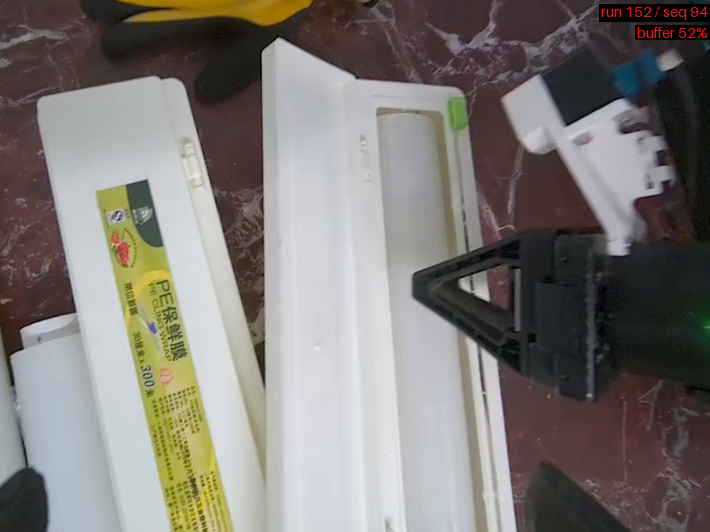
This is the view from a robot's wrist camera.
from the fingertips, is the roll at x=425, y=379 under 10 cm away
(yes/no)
no
